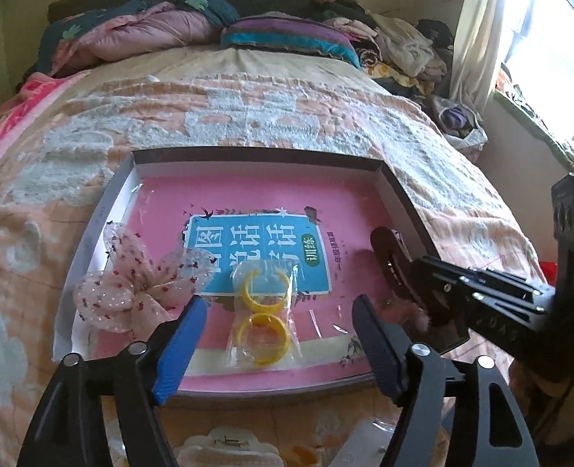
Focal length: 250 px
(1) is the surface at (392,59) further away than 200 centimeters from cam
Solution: nope
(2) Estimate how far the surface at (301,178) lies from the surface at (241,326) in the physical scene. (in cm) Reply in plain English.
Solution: Straight line: 18.0 centimeters.
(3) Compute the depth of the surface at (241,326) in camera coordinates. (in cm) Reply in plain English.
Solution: It's about 15.7 centimeters away.
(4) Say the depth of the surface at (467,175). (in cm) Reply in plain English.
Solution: It's 40.0 centimeters away.
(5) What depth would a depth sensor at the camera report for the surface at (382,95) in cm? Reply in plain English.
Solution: That's 55.0 centimeters.
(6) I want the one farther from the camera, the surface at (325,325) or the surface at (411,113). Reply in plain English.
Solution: The surface at (411,113) is the farther one.
